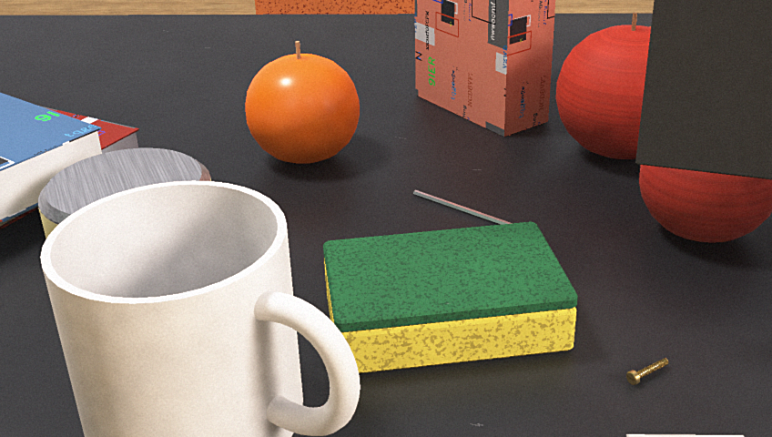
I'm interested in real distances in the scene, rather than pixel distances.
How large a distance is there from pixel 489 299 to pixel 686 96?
110 mm

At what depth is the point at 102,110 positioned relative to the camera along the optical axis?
25.12 inches

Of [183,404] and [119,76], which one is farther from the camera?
[119,76]

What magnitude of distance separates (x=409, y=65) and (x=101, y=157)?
0.284m

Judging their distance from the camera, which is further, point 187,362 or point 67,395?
point 67,395

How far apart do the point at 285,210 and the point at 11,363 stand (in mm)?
167

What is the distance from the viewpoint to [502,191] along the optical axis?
51.5 centimetres

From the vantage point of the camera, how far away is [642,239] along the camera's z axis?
46.5 centimetres

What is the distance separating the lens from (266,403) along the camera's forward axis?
1.069 ft

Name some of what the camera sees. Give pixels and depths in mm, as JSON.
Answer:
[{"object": "bolt", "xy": [636, 375], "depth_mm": 364}, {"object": "sponge", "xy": [449, 296], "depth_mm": 376}]

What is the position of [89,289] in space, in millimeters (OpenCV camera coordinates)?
(-113, 27, 349)

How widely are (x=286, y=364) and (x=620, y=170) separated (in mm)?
277

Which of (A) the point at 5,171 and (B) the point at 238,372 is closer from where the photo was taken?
(B) the point at 238,372

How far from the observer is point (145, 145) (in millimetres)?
585

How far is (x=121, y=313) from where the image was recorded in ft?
0.945

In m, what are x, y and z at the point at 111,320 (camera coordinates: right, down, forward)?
(-0.087, 0.032, 0.290)

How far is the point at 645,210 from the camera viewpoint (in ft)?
1.611

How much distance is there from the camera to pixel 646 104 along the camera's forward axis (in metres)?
0.345
